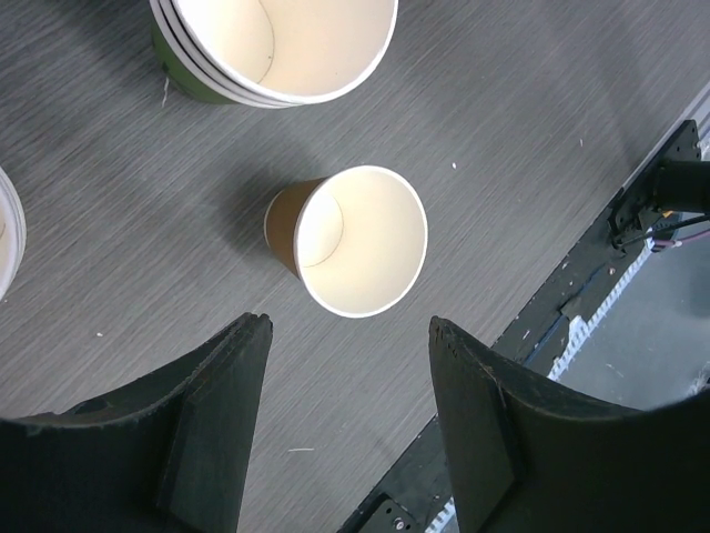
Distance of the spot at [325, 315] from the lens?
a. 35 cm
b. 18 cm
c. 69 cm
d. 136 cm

a

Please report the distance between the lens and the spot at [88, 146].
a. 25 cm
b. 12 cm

a

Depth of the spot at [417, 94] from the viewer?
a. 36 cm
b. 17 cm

a

